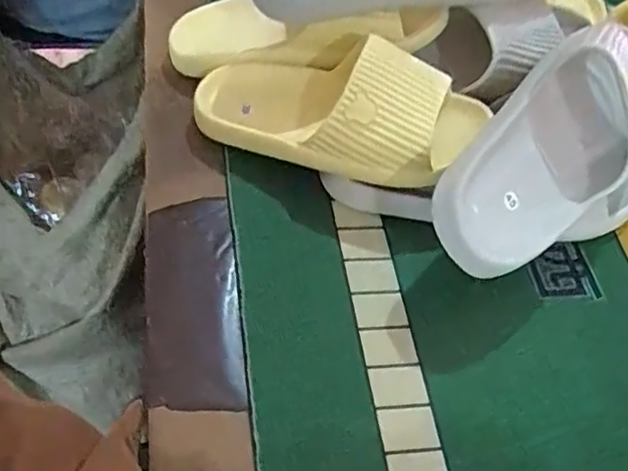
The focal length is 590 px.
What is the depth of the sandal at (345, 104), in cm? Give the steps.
Edges: (215, 69), (472, 140)
Actual size ≈ 20.9 cm
Apparent size = √((472 − 215)² + (140 − 69)²) = 267 px
Depth = focal length × actual size / apparent size = 590 × 20.9 / 267 = 46.2 cm
